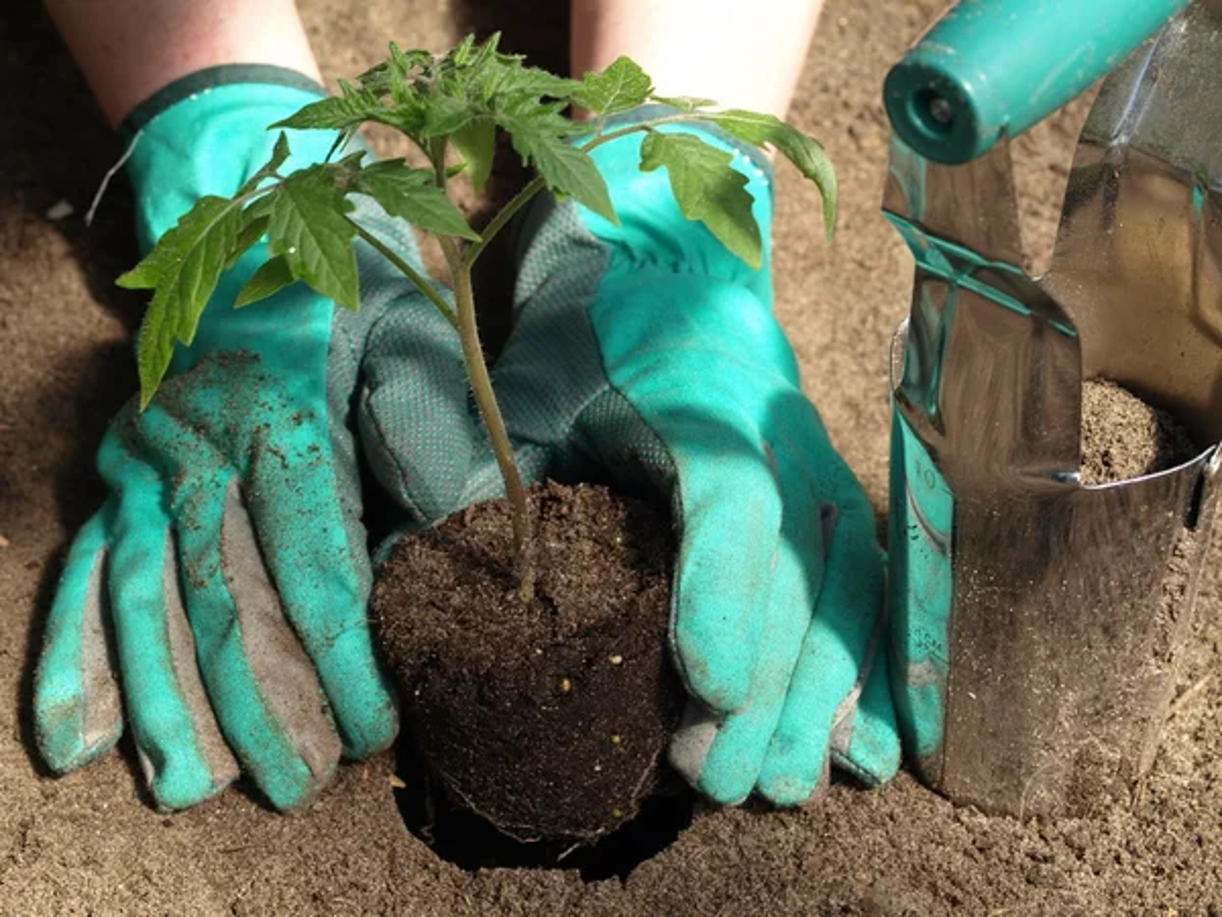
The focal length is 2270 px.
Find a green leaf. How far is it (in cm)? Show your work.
Pixel: (180, 284)
Edges: (141, 406), (216, 198)
Size in pixels = √((216 - 141)² + (406 - 198)²) = 221 px
Real size ≈ 5.3 cm
Depth = focal length · real size / size in pixels = 2270 · 5.3 / 221 = 54.4 cm
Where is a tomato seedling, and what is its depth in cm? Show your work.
Pixel: (424, 200)
Edges: (119, 280), (791, 127)
Size in pixels = √((791 - 119)² + (280 - 127)²) = 689 px
Real size ≈ 16.9 cm
Depth = focal length · real size / size in pixels = 2270 · 16.9 / 689 = 55.7 cm
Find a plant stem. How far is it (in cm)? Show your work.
Pixel: (491, 416)
Edges: (442, 237), (532, 600)
Size in pixels = √((532 - 442)² + (600 - 237)²) = 374 px
Real size ≈ 10.0 cm
Depth = focal length · real size / size in pixels = 2270 · 10.0 / 374 = 60.7 cm
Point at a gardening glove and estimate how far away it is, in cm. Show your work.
Pixel: (243, 496)
Edges: (206, 795), (292, 74)
Size in pixels = √((292 - 206)² + (795 - 74)²) = 726 px
Real size ≈ 22.2 cm
Depth = focal length · real size / size in pixels = 2270 · 22.2 / 726 = 69.4 cm
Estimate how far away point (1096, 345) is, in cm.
67.5
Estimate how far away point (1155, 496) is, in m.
0.617
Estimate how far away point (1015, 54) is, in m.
0.538
